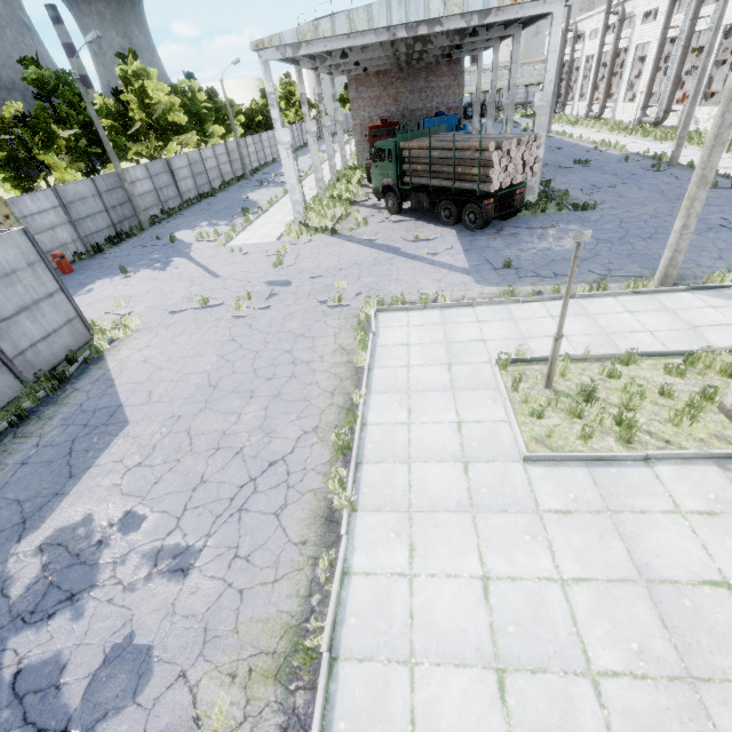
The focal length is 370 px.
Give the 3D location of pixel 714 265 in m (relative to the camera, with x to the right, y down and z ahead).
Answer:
(10.97, -3.15, 11.53)

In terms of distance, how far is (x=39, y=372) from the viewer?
1084cm

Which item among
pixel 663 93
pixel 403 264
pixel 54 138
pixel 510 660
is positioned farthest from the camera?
pixel 663 93

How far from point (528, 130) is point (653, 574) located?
55.3 meters

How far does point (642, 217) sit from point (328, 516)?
717 inches

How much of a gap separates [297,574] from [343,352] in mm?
5812

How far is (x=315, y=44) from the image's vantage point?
1673 centimetres

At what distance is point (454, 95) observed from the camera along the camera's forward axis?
33.9 meters

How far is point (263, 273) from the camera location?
15.9 meters

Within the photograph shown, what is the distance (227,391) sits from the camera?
9258 millimetres

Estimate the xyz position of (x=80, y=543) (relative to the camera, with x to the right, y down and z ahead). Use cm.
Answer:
(-487, 303, 624)

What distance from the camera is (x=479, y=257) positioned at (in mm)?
14391

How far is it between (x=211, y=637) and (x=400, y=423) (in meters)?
4.60

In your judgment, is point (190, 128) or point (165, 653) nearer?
point (165, 653)

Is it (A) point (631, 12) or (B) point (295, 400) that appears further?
(A) point (631, 12)

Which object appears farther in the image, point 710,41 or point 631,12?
point 631,12

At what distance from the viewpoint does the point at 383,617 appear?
4816 millimetres

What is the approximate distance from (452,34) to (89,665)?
29.8 metres

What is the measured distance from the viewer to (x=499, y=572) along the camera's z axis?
5086mm

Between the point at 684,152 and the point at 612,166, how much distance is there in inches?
224

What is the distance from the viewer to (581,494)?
5867 millimetres

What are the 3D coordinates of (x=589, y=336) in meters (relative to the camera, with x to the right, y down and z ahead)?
(5.68, -0.74, 9.29)

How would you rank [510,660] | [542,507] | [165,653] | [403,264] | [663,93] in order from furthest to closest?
1. [663,93]
2. [403,264]
3. [542,507]
4. [165,653]
5. [510,660]
